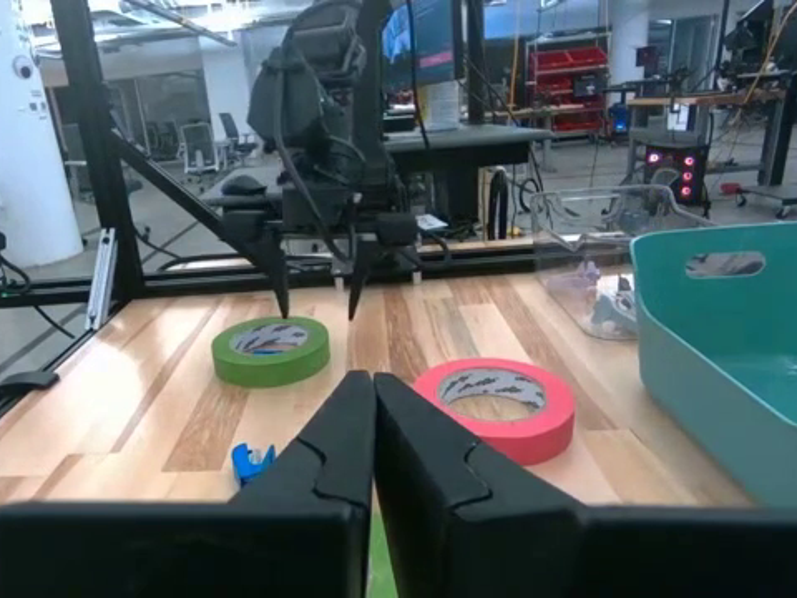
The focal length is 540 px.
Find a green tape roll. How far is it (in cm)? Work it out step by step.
Position in the image: (271, 351)
Edge pixels: (213, 352), (329, 352)
Size in pixels = 329 - 213 = 116 px
Actual size ~ 11.5 cm
Distance from the camera = focal length * actual size / size in pixels = 540 * 11.5 / 116 = 53.5 cm
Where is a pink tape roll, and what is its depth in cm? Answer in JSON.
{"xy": [532, 439], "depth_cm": 36.0}
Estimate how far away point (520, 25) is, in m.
4.493
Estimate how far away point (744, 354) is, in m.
0.451
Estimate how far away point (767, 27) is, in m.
3.498
